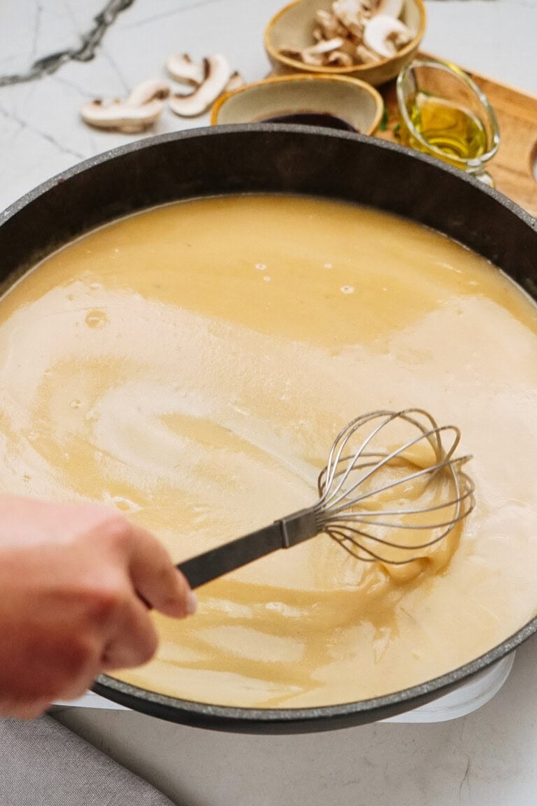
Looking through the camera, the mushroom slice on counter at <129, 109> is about 0.773 m away.
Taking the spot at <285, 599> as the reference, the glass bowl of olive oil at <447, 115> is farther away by 0.170 m.
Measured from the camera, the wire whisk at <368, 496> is 0.561 m away.
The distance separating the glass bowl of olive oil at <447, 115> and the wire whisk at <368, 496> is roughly 0.297 m.
